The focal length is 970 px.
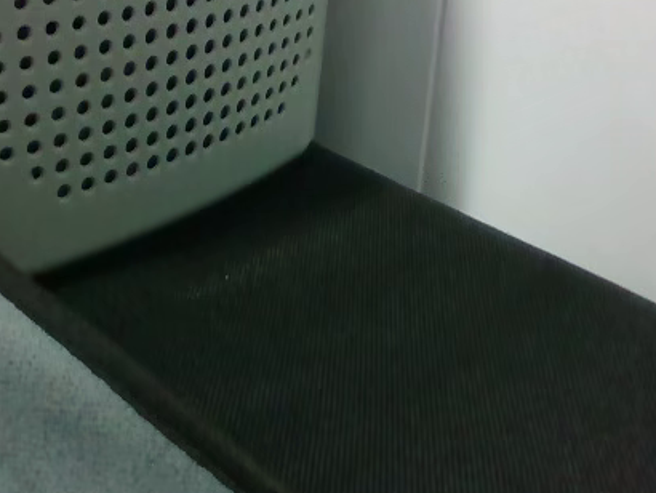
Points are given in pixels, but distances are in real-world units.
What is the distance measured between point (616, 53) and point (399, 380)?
0.600 ft

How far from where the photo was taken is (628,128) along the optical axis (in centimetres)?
44.6

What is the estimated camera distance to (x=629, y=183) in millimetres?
453

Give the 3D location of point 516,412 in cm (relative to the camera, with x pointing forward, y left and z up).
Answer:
(36.3, -7.0, -6.2)

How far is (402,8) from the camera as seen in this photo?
1.672 feet

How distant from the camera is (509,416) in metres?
0.36

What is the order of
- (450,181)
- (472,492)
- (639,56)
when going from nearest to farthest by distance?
(472,492) < (639,56) < (450,181)

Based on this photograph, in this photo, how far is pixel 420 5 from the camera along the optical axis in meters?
0.50

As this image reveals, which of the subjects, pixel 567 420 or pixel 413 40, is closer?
pixel 567 420

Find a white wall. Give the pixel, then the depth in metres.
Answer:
(623, 69), 0.439 metres

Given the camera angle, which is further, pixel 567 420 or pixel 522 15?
pixel 522 15

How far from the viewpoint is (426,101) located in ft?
1.70

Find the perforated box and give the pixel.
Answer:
[157,52]

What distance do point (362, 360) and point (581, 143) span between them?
0.542ft

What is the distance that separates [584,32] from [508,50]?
0.136 ft

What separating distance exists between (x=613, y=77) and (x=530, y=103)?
0.147 feet

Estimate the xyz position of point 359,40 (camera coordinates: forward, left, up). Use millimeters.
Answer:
(537, -17, 113)

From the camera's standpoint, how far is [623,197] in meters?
0.46

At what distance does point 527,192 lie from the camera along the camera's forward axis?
493 mm
